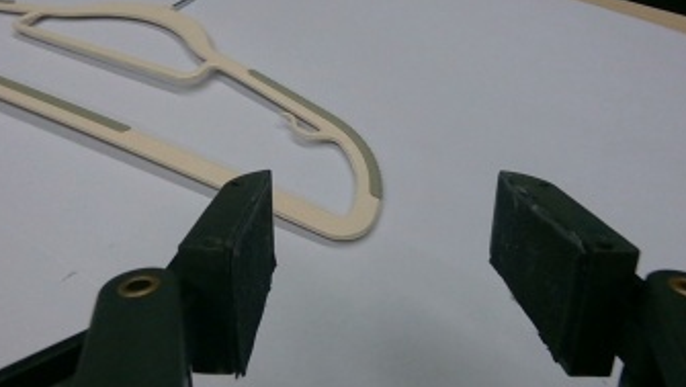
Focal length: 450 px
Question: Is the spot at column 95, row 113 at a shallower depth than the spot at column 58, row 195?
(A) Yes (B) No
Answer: (B) No

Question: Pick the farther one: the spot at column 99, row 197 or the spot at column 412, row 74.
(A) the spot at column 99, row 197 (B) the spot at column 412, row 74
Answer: (B) the spot at column 412, row 74

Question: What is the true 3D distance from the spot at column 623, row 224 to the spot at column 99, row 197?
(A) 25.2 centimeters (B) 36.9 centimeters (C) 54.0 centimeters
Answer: (A) 25.2 centimeters

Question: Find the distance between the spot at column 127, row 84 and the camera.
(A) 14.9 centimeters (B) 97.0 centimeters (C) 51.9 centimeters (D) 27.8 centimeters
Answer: (D) 27.8 centimeters

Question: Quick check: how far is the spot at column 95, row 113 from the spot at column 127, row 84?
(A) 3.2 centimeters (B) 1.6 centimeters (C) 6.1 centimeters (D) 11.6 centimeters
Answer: (A) 3.2 centimeters

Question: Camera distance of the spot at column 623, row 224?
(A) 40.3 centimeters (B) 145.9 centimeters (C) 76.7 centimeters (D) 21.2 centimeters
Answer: (D) 21.2 centimeters

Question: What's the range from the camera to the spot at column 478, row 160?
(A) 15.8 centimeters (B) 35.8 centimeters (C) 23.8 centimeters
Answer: (C) 23.8 centimeters

